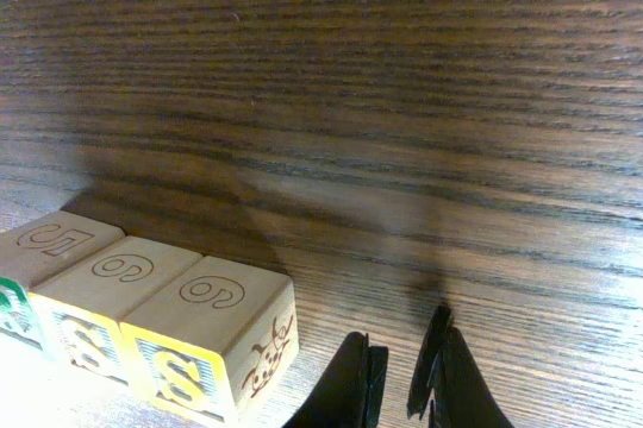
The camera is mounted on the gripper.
From the lens, the yellow-faced wooden cube at (210, 333) is about 90 millimetres away.
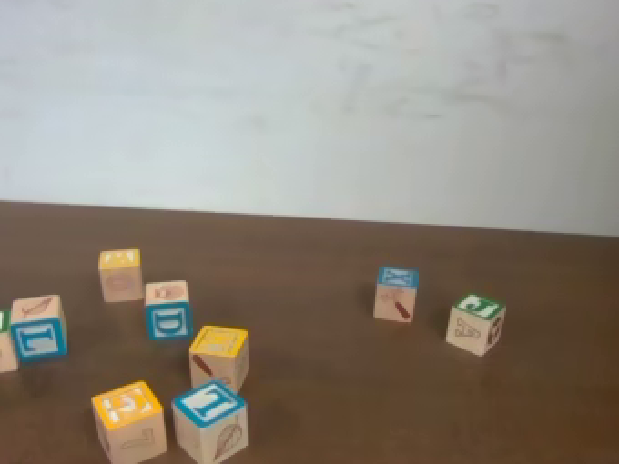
From the lens, the yellow-faced wooden cube at (126, 408) is about 320 millimetres away.
